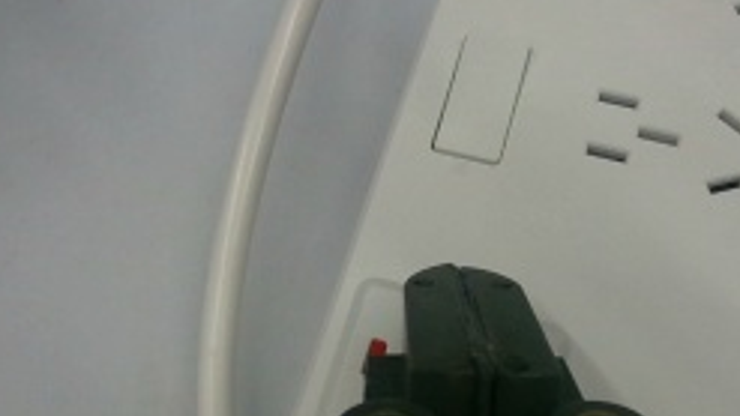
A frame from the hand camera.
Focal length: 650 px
1. Sweeping your eyes right to left across the picture, which one do you see second, the switch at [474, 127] or the power strip?
The switch.
2. Pulling the power strip toward the side edge of the photo it's farthest from: right or left?
Left.
